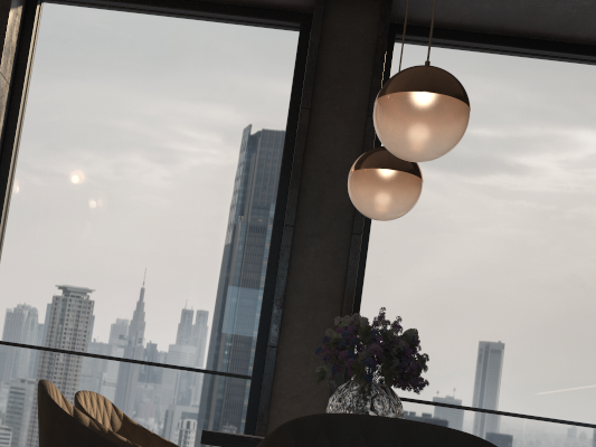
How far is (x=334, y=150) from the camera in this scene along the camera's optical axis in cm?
500

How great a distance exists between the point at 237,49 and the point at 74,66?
878 millimetres

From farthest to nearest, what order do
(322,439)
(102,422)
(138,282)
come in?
1. (138,282)
2. (102,422)
3. (322,439)

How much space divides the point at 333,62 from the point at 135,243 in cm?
136

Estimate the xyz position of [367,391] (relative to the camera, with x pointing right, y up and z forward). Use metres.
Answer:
(0.19, -0.46, 2.68)

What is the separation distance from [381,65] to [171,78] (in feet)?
3.64

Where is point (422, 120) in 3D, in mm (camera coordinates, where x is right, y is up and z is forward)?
(296, 246, 2468)

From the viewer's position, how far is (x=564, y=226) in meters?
5.24

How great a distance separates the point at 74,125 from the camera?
5.25m

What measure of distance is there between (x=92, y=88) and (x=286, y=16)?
3.60ft

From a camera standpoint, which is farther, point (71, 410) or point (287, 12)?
point (287, 12)

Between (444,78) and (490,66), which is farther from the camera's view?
(490,66)

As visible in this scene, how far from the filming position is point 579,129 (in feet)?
17.6

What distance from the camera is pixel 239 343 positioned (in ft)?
16.5

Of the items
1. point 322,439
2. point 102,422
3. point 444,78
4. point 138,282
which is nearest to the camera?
point 322,439

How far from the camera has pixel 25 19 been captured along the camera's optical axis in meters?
5.32

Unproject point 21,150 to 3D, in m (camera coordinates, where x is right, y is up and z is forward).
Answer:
(-1.47, 0.39, 5.21)

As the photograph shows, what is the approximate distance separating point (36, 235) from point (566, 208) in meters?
2.74

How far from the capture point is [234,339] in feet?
16.6

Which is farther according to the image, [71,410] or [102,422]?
[102,422]

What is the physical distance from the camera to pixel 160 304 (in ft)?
16.6

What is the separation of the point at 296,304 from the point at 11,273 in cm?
152

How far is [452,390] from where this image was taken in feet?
16.5
